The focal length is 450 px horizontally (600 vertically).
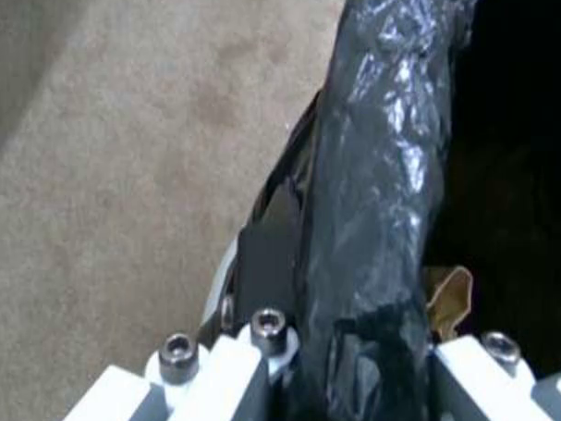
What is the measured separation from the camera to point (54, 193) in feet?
1.653

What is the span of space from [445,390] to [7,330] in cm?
47.3

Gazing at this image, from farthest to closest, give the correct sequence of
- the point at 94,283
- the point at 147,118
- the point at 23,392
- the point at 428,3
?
1. the point at 147,118
2. the point at 94,283
3. the point at 23,392
4. the point at 428,3

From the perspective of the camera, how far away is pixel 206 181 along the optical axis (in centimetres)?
58.3

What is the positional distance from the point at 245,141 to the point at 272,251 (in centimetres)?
52.2

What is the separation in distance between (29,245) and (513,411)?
19.98 inches

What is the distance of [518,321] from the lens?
0.805 feet

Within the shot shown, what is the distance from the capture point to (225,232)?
0.567 m

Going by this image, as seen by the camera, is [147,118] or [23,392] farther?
[147,118]

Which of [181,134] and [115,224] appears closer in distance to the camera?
[115,224]

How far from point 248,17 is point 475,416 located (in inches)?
27.42

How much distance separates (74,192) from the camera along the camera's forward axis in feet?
1.685

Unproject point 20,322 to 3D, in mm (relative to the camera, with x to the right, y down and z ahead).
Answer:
(-264, 85, 446)

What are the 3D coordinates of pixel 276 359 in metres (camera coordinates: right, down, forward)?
(-0.001, 0.023, 0.091)

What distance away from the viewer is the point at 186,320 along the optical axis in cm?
50.9

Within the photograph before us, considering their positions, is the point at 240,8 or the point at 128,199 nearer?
the point at 128,199

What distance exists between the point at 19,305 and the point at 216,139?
0.283 metres

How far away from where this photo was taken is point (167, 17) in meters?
0.656

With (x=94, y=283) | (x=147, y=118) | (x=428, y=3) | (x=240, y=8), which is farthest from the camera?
(x=240, y=8)

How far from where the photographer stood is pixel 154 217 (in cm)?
53.9

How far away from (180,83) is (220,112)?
2.44 inches

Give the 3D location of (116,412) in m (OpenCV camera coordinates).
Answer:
(-0.027, 0.025, 0.074)

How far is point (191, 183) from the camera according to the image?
0.574 metres
